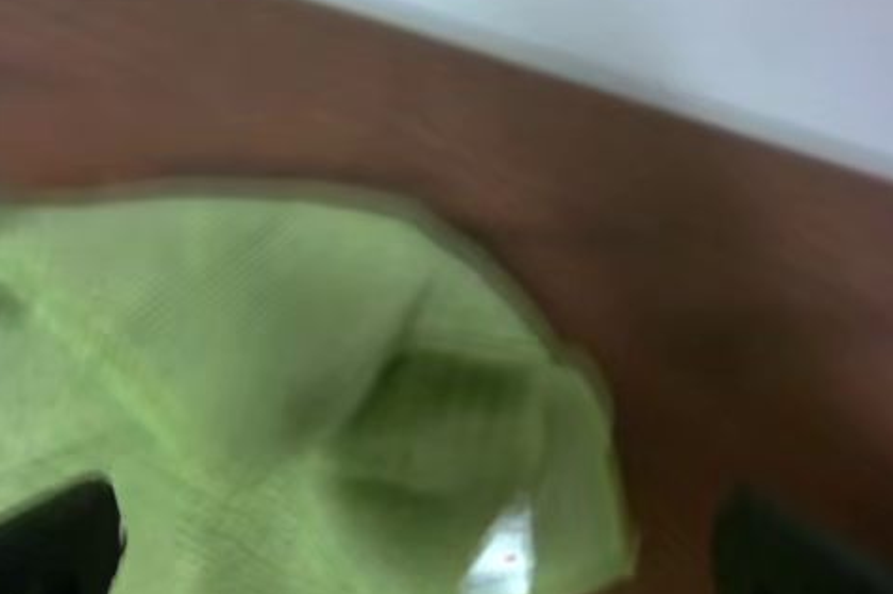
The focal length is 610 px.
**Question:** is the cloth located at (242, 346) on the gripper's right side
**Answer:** no

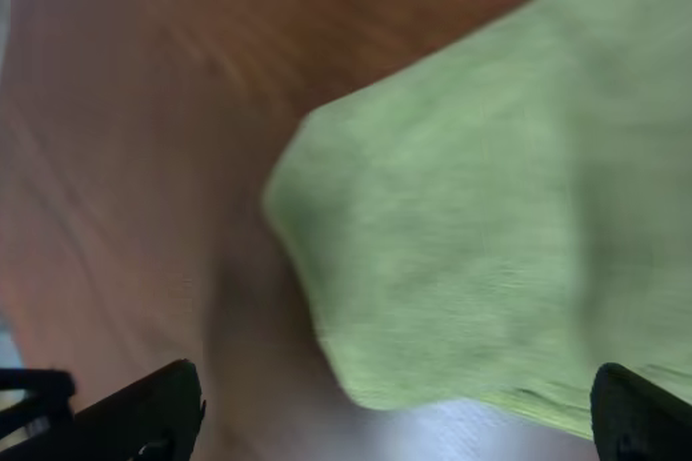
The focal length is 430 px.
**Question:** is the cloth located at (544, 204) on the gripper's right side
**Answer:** yes

